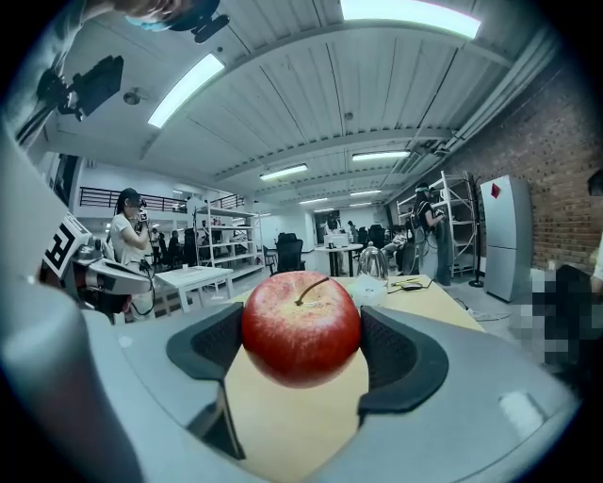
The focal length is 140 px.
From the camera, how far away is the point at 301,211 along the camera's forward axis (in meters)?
5.22

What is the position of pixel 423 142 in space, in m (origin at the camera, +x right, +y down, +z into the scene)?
(2.600, -2.055, 2.185)

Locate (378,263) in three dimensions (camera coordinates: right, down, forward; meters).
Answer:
(0.346, 0.118, 0.608)

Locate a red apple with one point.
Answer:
(301,327)

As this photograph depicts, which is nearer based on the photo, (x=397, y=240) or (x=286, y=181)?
(x=397, y=240)

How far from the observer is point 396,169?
3.45 metres

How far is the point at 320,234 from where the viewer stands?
5.63 m

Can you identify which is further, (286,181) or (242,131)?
(286,181)

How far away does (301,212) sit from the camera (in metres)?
5.22

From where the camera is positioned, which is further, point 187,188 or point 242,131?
point 187,188

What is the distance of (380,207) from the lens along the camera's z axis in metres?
4.86

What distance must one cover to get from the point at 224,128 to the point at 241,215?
8.278 ft

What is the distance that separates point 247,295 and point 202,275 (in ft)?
2.48

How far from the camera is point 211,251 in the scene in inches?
105.30

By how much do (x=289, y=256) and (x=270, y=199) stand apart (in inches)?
129.52

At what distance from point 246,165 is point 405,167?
4025 mm

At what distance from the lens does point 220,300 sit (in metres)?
2.20

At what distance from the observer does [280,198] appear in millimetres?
5074
